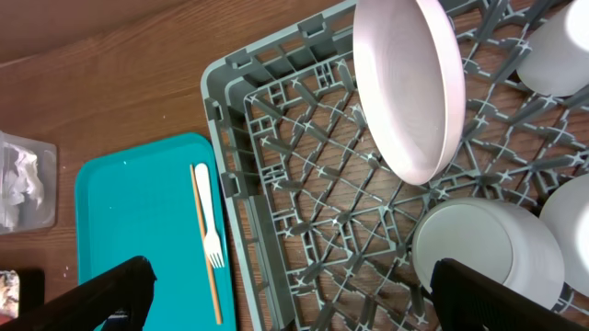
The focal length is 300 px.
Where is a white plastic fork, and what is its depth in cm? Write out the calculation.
Pixel: (213, 251)
Endpoints: (198, 165), (216, 267)
Span in the image = √((216 - 198)² + (267 - 165)²) = 104 px
Actual span ≈ 15.6 cm
Depth = focal length · actual span / span in the image = 300 · 15.6 / 104 = 45.0 cm
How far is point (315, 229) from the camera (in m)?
0.389
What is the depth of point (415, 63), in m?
0.258
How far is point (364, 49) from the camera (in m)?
0.322
